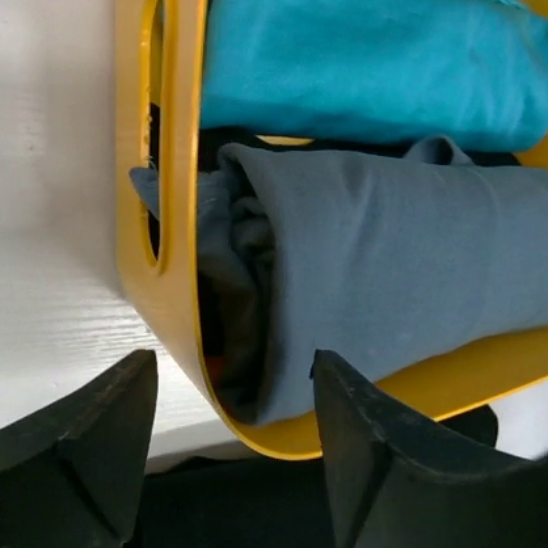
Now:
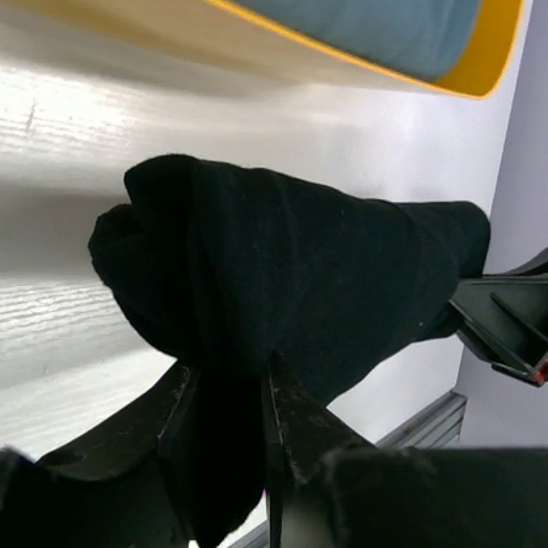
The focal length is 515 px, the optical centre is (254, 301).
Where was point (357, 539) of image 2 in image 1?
on the gripper
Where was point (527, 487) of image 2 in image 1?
on the gripper
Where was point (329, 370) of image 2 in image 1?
moved
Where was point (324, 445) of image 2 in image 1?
on the gripper
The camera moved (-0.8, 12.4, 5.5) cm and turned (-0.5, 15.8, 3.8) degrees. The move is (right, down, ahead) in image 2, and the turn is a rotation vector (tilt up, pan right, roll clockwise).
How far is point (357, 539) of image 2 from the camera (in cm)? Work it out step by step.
In image 1: it moves with the camera, so can't triangulate
Depth by eye ~ 3.0 cm
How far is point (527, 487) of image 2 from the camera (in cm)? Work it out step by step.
In image 1: it moves with the camera, so can't triangulate
Depth by eye ~ 3.2 cm
